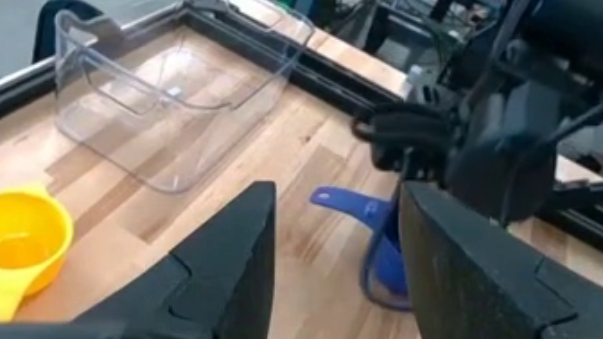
(1) Is the yellow cup @ x=15, y=228 less than 190 mm from the gripper's fingertips? Yes or no?
Solution: no
